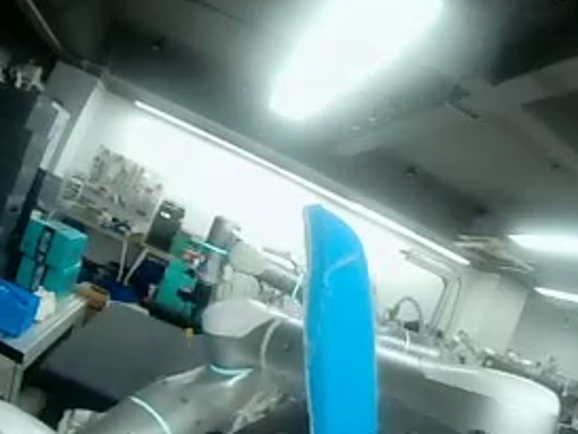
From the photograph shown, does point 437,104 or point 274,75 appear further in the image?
point 274,75

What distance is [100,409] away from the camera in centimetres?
114.6

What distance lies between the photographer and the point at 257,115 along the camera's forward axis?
522.2cm

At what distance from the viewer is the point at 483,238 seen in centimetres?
483.1

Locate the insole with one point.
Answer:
(335,401)

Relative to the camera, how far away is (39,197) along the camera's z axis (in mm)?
1753

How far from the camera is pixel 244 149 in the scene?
5439mm

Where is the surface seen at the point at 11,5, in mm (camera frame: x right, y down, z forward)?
(-3114, -2267, 3797)

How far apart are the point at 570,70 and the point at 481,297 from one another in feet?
12.286

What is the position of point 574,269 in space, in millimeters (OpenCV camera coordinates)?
(3279, 610, 4401)

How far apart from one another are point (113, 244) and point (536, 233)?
4.680 m

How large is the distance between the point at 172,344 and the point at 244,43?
3083 millimetres

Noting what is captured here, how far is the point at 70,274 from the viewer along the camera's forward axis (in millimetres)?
1915

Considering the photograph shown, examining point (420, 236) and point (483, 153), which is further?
point (420, 236)

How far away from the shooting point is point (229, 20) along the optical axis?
12.323ft

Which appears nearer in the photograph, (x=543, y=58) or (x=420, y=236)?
(x=543, y=58)

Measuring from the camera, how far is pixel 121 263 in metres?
5.057

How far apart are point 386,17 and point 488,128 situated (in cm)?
206.2
